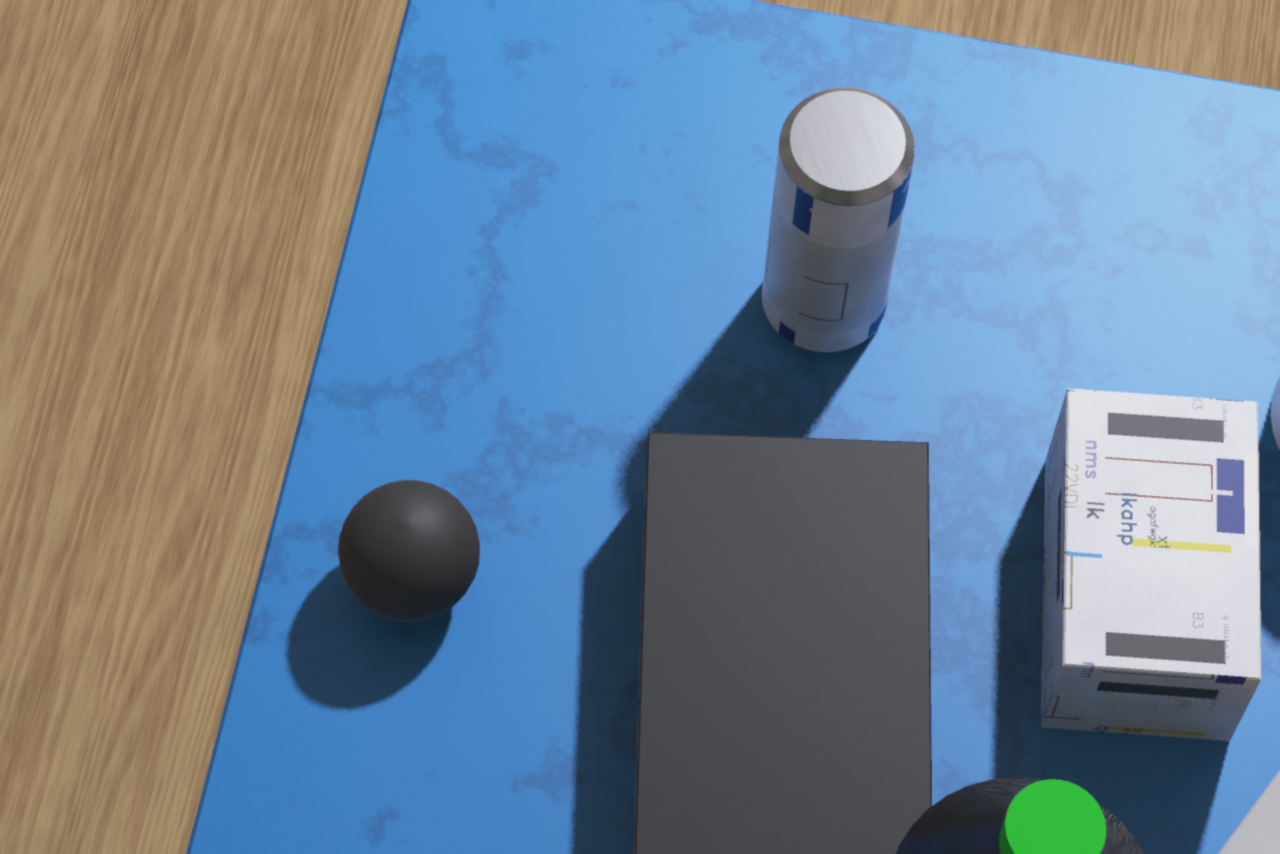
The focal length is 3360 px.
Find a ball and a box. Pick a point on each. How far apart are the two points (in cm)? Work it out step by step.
Ball: pixel (408, 550), depth ≈ 131.1 cm
Box: pixel (1151, 565), depth ≈ 130.1 cm
Gap in the image plane ≈ 28.9 cm
Depth gap = 131.1 - 130.1 = 1.0 cm
Total distance = √(gap in the image plane² + depth gap²) = √(28.9² + 1.0²) = 28.9 cm
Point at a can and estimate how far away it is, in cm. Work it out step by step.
Position in the image: (836, 218)
Edges: (771, 212), (900, 227)
Apparent size = √((900 - 771)² + (227 - 212)²) = 130 px
True size ≈ 5.2 cm
Depth = focal length · true size / apparent size = 3360 · 5.2 / 130 = 134.4 cm
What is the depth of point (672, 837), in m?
1.263
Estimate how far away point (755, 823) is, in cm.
126.6
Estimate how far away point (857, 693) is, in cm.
129.0
